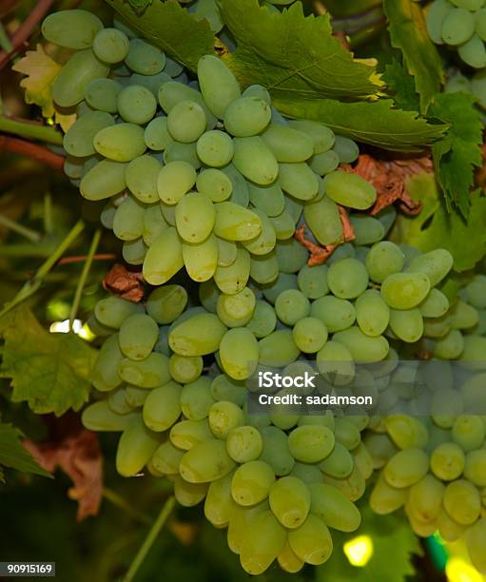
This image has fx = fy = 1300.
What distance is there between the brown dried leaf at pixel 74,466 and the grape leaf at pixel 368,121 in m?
0.218 m.
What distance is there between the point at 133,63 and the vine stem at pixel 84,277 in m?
0.108 m.
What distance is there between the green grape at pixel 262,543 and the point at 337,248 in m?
0.117 m.
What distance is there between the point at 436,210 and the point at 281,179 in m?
0.087 m.
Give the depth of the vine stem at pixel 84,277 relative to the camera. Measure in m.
0.552 m.
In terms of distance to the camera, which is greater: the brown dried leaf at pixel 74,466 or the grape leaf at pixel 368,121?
The brown dried leaf.
